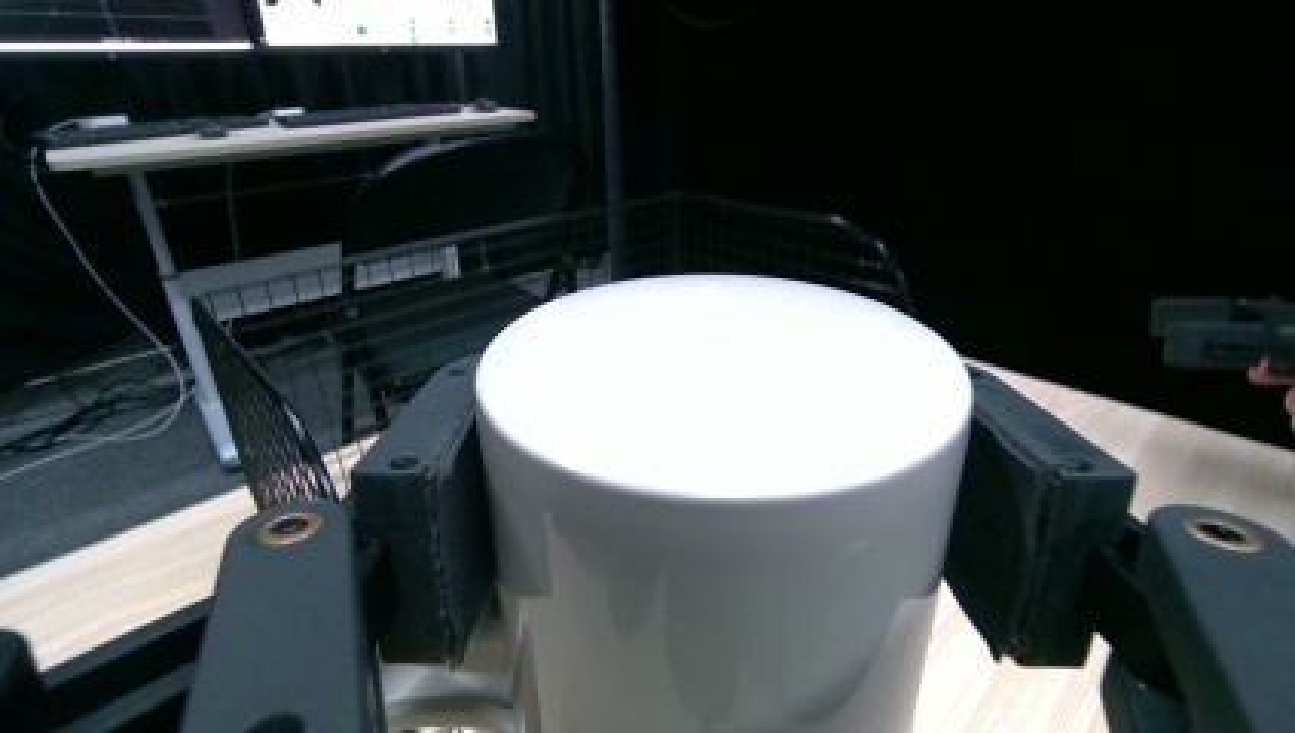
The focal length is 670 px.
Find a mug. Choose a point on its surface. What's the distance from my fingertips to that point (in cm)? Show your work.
Where the fingertips would meet: pixel (703, 410), depth ≈ 11.4 cm
Mug: pixel (725, 413), depth ≈ 7.1 cm
Forward = object depth − fingertip depth = 7.1 − 11.4 = -4.3 cm
Right of the fingertips ≈ -0.1 cm
Down from the fingertips ≈ -0.2 cm
Total distance = √(forward² + right² + down²) = √((-4.3)² + (-0.1)² + (-0.2)²) = 4.3 cm
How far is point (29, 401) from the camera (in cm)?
176.7
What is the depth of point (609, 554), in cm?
6.4
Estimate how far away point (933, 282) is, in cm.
128.1
